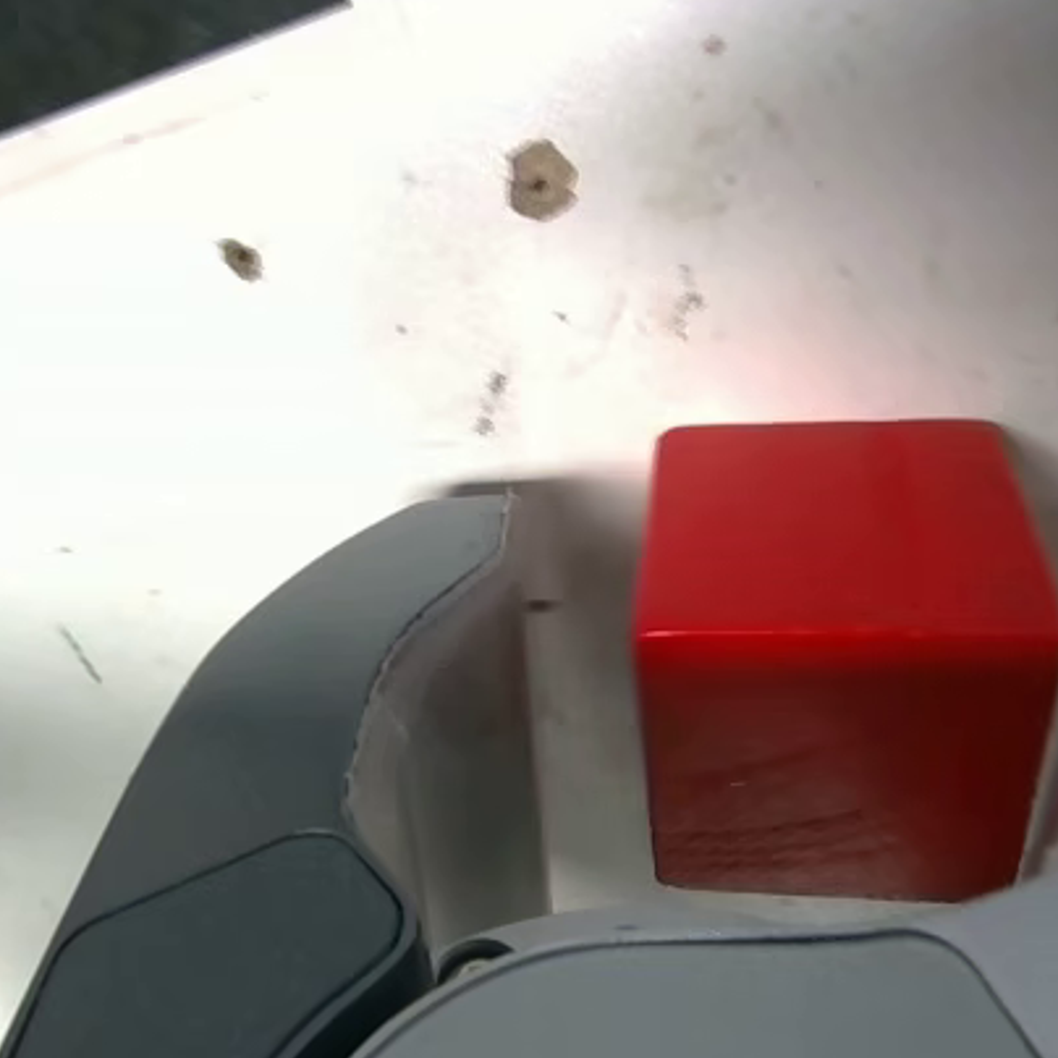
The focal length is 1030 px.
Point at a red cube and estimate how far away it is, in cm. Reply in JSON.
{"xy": [849, 653], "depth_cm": 9.2}
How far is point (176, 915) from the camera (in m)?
0.071
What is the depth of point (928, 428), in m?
0.119
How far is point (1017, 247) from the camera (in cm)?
10.9
